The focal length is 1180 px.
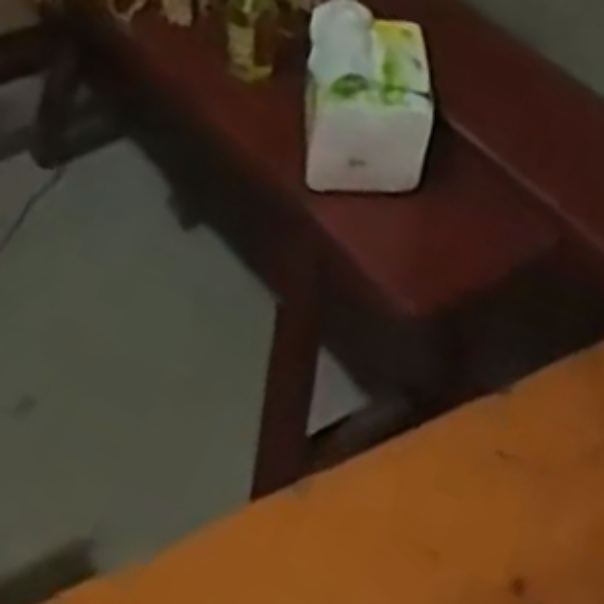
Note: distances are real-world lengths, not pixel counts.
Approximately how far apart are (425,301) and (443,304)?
17mm

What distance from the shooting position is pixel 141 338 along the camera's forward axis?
1835 mm

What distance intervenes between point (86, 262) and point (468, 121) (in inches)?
30.45

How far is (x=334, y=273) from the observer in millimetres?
995

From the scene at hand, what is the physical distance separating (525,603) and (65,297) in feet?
4.281

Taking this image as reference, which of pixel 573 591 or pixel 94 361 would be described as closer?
pixel 573 591

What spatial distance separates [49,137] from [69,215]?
11.4 cm

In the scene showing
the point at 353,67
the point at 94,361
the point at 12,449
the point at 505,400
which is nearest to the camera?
the point at 505,400

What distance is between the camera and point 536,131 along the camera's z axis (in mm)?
1079

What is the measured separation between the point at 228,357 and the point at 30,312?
0.404 meters

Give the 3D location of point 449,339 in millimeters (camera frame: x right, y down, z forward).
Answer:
(131, 34, 1049)

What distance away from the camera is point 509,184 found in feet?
3.203

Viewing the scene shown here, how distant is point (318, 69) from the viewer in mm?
924

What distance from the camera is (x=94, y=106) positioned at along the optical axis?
1660 mm

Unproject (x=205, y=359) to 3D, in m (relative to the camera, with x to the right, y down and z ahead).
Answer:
(-0.153, 0.090, 1.916)

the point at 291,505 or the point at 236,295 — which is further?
the point at 236,295

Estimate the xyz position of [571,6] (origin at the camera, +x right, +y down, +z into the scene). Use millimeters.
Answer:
(268, -293, 1142)

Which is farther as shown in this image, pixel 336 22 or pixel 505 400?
pixel 336 22

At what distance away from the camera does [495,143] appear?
3.577 ft

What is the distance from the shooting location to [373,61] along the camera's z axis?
3.004 ft

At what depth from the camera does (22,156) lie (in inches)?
62.44

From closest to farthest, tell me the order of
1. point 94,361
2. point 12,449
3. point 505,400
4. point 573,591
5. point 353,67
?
1. point 573,591
2. point 505,400
3. point 353,67
4. point 12,449
5. point 94,361

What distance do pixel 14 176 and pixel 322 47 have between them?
0.748 m
